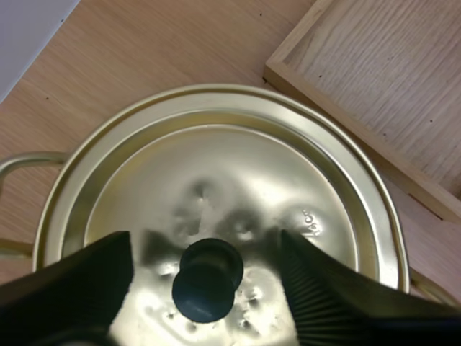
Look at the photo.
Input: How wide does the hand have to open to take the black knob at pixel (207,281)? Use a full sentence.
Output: The width across the black knob at pixel (207,281) works out to 2.2 cm.
